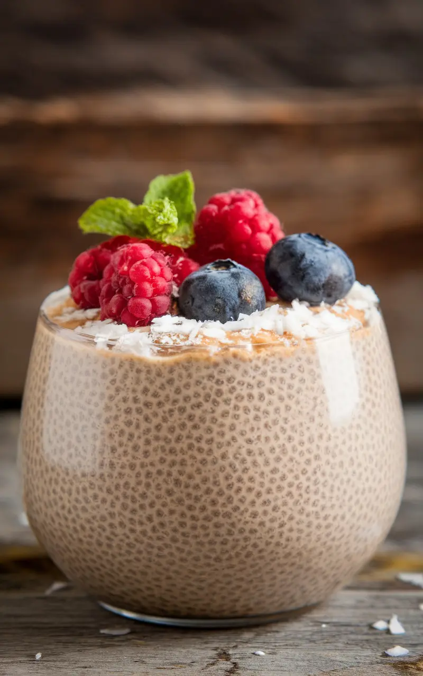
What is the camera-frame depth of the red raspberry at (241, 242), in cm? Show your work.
Edge pixels: (212, 196), (274, 296)
Real size across the view: about 2.7 cm
Size in the image = sqrt((274 - 212)^2 + (296 - 196)^2) = 118 px
Focal length: about 1700 px
Distance from the camera = focal length * real size / size in the image = 1700 * 2.7 / 118 = 38.9 cm
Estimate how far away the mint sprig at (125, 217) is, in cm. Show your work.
Edge pixels: (78, 220), (193, 229)
Real size across the view: about 2.7 cm
Size in the image = sqrt((193 - 78)^2 + (229 - 220)^2) = 115 px
Distance from the camera = focal length * real size / size in the image = 1700 * 2.7 / 115 = 39.9 cm
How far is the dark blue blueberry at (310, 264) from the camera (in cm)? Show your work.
Edge pixels: (264, 269), (354, 269)
Real size across the view: about 2.0 cm
Size in the image = 354 - 264 = 90 px
Distance from the camera = focal length * real size / size in the image = 1700 * 2.0 / 90 = 37.8 cm
